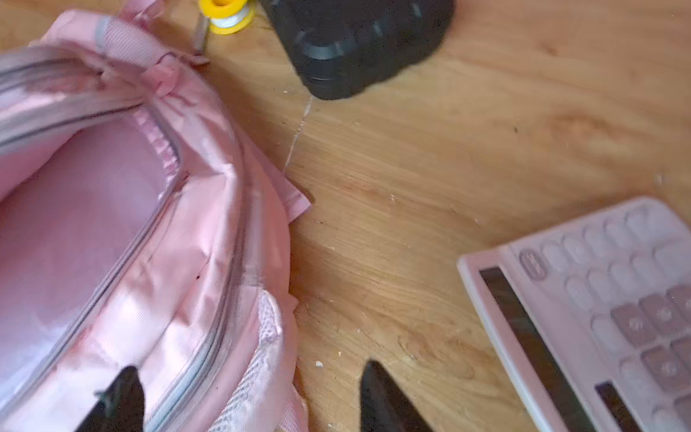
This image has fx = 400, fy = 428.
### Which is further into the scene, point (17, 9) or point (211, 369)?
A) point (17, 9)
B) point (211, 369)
A) point (17, 9)

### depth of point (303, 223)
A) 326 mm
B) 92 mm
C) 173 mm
A) 326 mm

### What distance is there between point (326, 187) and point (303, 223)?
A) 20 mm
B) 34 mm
B) 34 mm

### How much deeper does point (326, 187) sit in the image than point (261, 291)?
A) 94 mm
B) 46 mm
A) 94 mm

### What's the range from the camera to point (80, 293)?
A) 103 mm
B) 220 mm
B) 220 mm

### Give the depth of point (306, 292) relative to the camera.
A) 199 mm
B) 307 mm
B) 307 mm

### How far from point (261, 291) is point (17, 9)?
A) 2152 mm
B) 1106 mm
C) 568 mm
C) 568 mm

